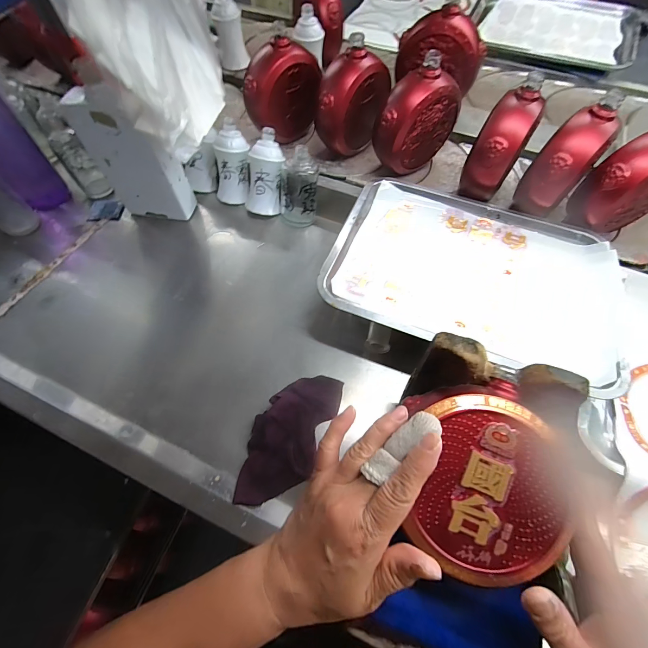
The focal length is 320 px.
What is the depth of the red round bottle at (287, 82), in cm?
52.2
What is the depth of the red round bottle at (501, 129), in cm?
45.8
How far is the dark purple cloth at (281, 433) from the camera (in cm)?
34.5
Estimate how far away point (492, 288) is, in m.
0.39
